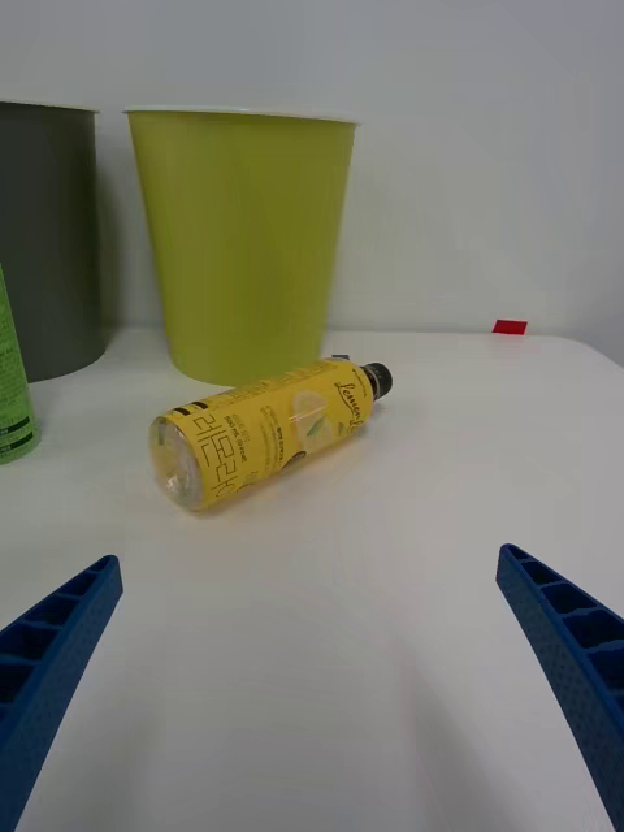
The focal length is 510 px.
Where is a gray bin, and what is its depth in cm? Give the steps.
Pixel: (47, 235)
Edge pixels: (43, 106), (56, 376)
Apparent size = √((56 − 43)² + (376 − 106)²) = 270 px
Actual size ≈ 22.6 cm
Depth = focal length × actual size / apparent size = 510 × 22.6 / 270 = 42.7 cm
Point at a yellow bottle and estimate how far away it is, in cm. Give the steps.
Pixel: (264, 432)
Edge pixels: (259, 382), (287, 466)
Apparent size = √((287 − 259)² + (466 − 382)²) = 89 px
Actual size ≈ 5.9 cm
Depth = focal length × actual size / apparent size = 510 × 5.9 / 89 = 33.8 cm
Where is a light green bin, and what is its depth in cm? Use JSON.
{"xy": [243, 241], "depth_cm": 41.4}
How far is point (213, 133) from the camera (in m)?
0.364
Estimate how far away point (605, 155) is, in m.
0.570
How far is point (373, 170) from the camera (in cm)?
56.0
